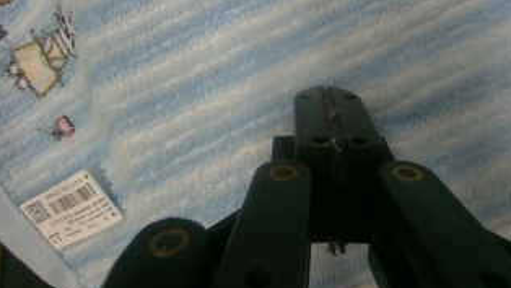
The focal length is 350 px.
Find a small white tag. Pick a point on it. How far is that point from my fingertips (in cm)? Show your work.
Where the fingertips would meet: pixel (316, 129), depth ~ 11.2 cm
Small white tag: pixel (72, 212), depth ~ 14.6 cm
Forward = object depth - fingertip depth = 14.6 - 11.2 = 3.4 cm
Right of the fingertips ~ -9.9 cm
Down from the fingertips ~ 3.7 cm
Straight-line distance = sqrt(forward**2 + right**2 + down**2) = sqrt(3.4**2 + (-9.9)**2 + 3.7**2) = 11.1 cm
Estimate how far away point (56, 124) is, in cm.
14.5
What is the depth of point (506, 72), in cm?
12.8
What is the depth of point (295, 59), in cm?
13.5
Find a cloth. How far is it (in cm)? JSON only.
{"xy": [448, 10], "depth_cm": 12.9}
